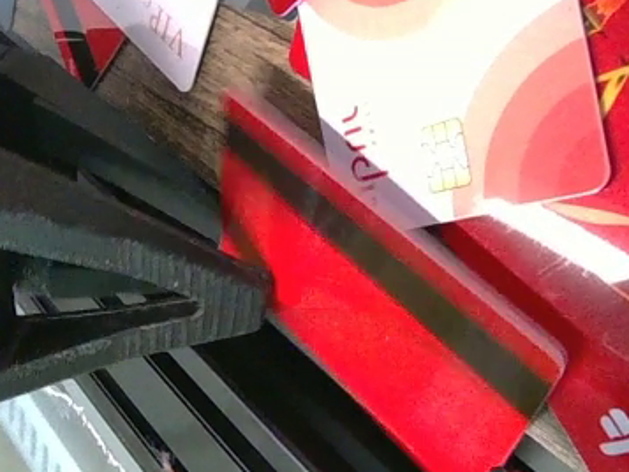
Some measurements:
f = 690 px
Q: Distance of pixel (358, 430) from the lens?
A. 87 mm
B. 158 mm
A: B.
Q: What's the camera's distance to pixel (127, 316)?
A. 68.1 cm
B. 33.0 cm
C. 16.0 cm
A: C.
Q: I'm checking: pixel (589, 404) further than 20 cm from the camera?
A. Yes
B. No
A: B.
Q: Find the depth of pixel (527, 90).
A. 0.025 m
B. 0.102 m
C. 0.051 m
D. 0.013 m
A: B.
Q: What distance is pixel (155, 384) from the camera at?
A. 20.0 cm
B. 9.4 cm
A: A.
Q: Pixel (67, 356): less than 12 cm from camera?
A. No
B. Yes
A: A.
